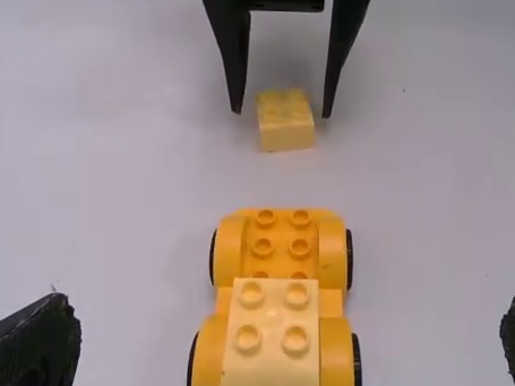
What's the planar correction from the current tool axis to the pale yellow block @ x=272, y=349? Answer in m. Just the number. Count right and down as positive.

(-0.004, 0.047)

